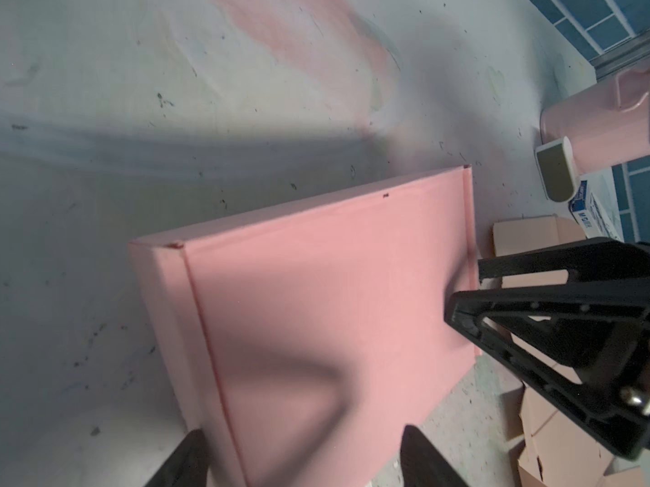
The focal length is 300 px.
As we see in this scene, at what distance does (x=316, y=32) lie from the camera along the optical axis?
0.206m

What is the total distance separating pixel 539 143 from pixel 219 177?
407 millimetres

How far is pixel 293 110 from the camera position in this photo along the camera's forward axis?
0.602 feet

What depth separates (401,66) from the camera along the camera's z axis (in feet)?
0.840

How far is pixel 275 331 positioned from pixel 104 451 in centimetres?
8.5

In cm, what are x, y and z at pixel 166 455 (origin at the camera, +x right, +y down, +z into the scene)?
(-6.4, 8.0, 11.4)

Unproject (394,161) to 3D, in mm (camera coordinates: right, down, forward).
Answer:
(49, -54, 230)

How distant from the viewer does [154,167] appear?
0.432 ft

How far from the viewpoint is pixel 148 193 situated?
0.128 meters

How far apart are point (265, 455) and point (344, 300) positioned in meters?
0.049

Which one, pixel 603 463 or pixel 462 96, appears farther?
pixel 603 463

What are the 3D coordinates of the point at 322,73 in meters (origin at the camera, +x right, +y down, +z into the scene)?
(-0.003, -0.100, 0.203)

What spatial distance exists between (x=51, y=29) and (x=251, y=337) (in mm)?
142

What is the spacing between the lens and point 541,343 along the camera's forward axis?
177mm

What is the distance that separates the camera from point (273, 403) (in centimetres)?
8.3

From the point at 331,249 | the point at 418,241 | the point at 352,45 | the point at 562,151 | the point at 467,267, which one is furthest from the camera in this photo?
the point at 562,151

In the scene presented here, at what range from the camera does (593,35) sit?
59.2 centimetres

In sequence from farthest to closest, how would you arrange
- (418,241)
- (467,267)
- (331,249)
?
(467,267) > (418,241) > (331,249)

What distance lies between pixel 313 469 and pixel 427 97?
26.8cm

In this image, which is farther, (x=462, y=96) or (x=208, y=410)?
(x=462, y=96)

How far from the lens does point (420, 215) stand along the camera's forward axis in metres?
0.136

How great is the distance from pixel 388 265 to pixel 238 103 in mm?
113

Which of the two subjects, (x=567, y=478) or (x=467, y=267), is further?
(x=567, y=478)
